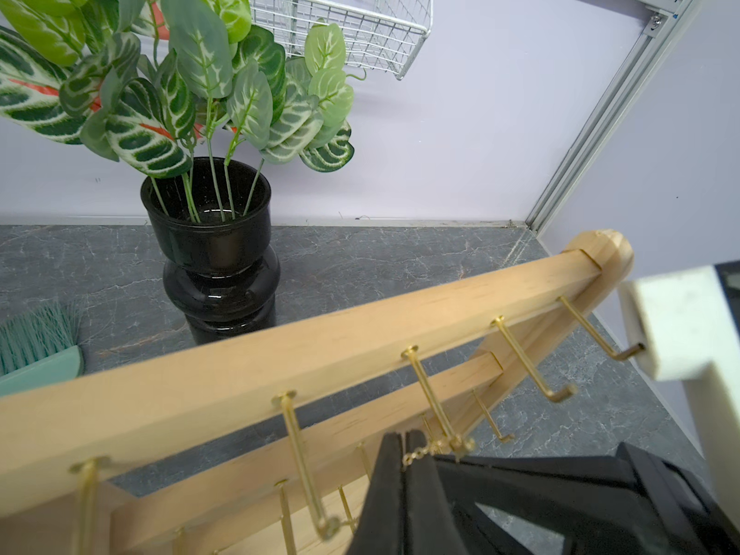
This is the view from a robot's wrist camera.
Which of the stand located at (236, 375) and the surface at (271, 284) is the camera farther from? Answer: surface at (271, 284)
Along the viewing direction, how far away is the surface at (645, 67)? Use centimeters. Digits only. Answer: 47.9
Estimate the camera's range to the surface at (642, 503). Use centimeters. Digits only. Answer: 9.1
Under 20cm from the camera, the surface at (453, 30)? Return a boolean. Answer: false
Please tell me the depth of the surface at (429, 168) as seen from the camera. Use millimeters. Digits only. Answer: 557
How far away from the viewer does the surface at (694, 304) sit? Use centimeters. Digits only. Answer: 7.7
